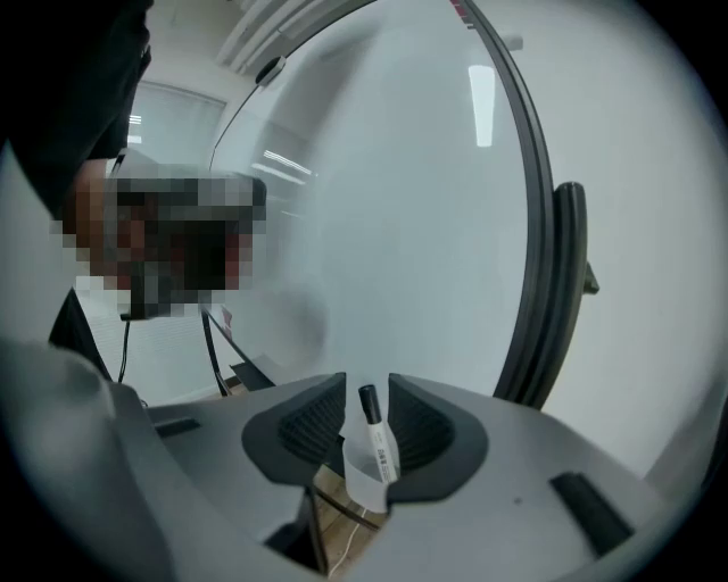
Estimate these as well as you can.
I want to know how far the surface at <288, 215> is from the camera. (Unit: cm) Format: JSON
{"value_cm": 22.5}
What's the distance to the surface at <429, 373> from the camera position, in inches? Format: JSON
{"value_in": 5.5}
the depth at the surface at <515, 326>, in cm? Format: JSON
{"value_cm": 9.9}
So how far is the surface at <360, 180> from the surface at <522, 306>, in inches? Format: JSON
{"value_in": 7.0}
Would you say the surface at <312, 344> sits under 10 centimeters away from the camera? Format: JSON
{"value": false}
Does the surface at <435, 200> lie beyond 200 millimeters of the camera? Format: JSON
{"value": false}
